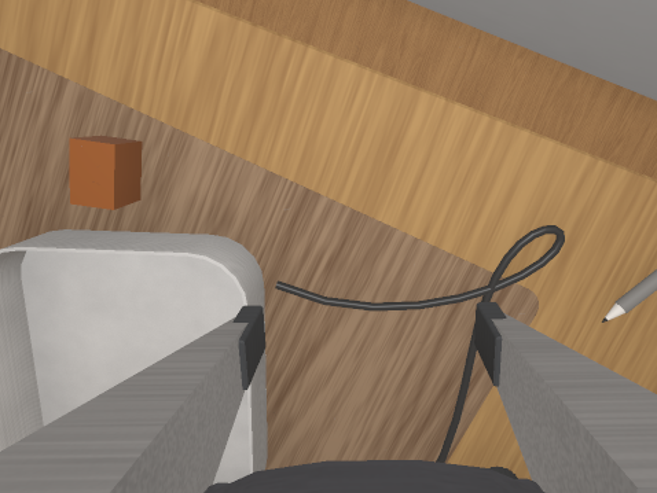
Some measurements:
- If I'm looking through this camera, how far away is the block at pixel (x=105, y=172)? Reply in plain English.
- From where the picture was taken, the block at pixel (x=105, y=172) is about 28.6 cm away.
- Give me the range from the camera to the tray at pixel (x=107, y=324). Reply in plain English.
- The depth of the tray at pixel (x=107, y=324) is 35.3 cm.
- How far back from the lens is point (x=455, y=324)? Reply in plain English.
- The camera is separated from point (x=455, y=324) by 33.0 cm.
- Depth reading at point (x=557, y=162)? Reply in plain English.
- The picture puts point (x=557, y=162) at a depth of 28.7 cm.
